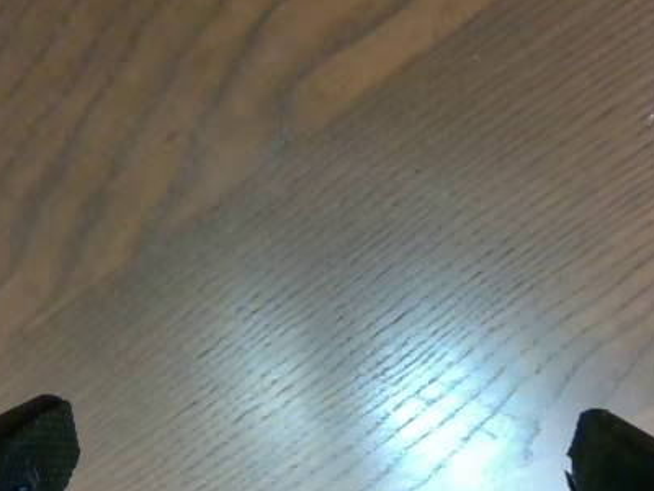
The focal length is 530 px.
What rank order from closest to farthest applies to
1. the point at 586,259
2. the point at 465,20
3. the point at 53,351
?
the point at 465,20 < the point at 586,259 < the point at 53,351

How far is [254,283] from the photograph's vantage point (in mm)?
219

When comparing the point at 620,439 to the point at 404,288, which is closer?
the point at 620,439

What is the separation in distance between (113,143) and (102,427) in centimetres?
13.5

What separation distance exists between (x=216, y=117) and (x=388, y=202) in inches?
2.86

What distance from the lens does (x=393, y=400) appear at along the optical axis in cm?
23.5

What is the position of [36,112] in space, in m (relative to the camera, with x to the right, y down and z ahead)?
(-0.112, -0.051, 0.201)

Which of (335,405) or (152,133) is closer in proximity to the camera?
(152,133)

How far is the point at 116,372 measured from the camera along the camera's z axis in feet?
0.777

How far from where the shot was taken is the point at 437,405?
9.22 inches

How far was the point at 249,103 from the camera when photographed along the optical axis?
0.197 meters

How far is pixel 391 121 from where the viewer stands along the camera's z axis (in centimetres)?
19.6

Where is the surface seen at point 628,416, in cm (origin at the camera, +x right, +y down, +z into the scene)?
(13.2, 7.5, 23.2)

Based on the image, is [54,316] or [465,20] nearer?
[465,20]

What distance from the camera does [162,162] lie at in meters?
0.205

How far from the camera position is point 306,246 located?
21.3 cm

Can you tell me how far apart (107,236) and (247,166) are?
0.218 ft

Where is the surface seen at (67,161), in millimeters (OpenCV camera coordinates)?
(-102, -33, 207)

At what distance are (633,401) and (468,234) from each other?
0.107m

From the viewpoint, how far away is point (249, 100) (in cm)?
19.6

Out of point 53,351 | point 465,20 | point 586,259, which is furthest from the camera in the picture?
point 53,351

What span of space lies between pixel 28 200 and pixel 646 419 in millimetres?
278

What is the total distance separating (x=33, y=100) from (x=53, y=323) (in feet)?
0.311
